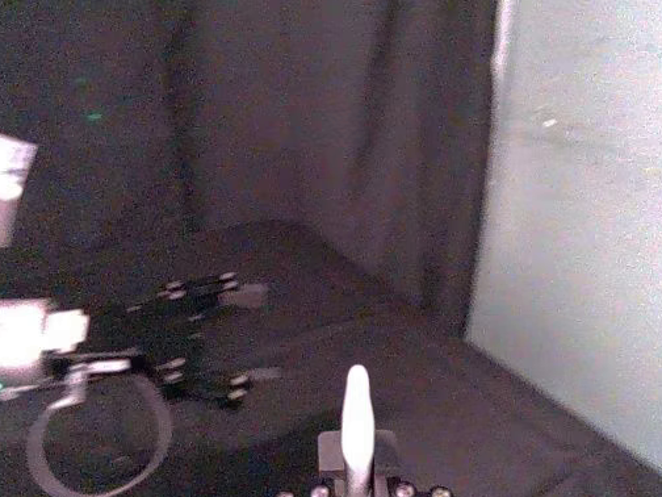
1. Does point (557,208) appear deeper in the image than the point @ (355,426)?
Yes
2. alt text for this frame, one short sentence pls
A robot workspace draped in dark cloth, with a slim white object upright at the bottom and robot hardware on the left.
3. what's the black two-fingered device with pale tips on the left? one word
Gripper
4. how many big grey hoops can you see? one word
One
